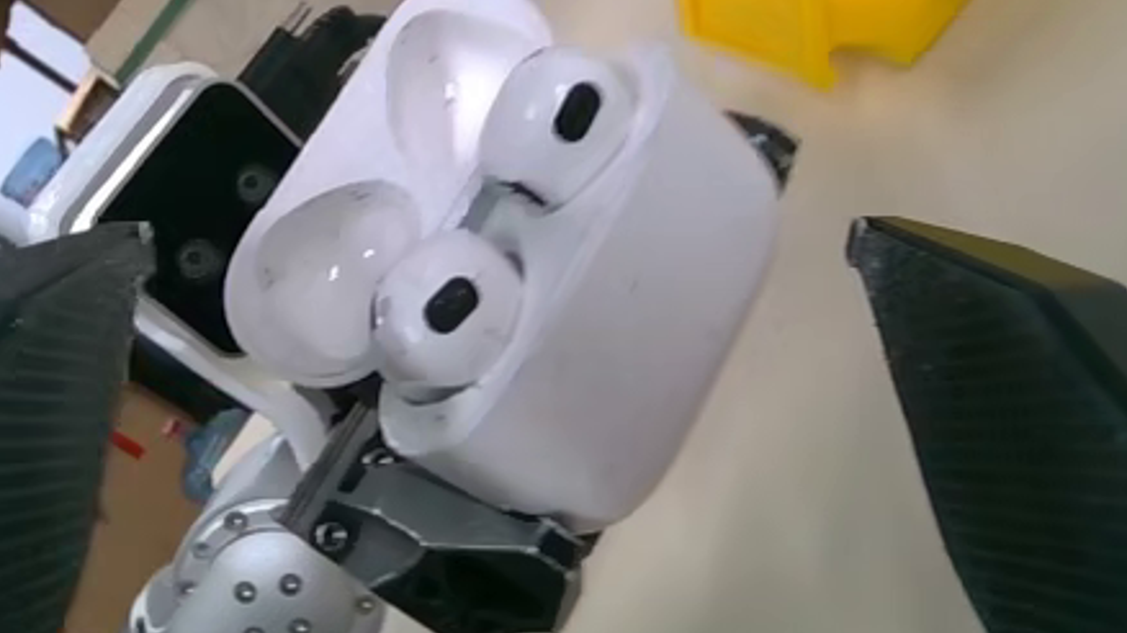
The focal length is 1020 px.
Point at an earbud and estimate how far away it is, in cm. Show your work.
Location: (562, 111)
Endpoints: (524, 191), (591, 58)
Apparent size = √((591 - 524)² + (191 - 58)²) = 149 px
Physical size ≈ 1.7 cm
Distance = focal length × physical size / apparent size = 1020 × 1.7 / 149 = 11.6 cm
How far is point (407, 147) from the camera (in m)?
0.14
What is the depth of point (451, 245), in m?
0.12
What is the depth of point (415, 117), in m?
0.14
